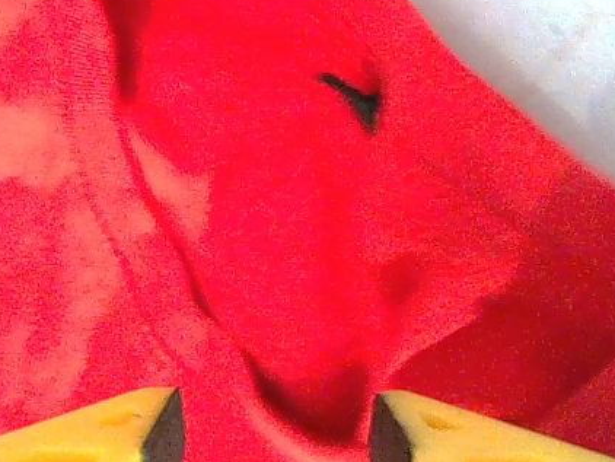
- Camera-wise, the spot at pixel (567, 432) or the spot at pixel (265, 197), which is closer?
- Should be the spot at pixel (567, 432).
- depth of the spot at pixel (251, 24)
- The depth is 14.1cm.
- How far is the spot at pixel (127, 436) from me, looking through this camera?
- Approximately 7.3cm.
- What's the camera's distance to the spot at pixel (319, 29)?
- I'd estimate 13.3cm.
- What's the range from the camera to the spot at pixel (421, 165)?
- The camera is 12.7cm from the spot at pixel (421, 165).
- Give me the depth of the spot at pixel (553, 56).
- Roughly 11.7cm from the viewpoint.
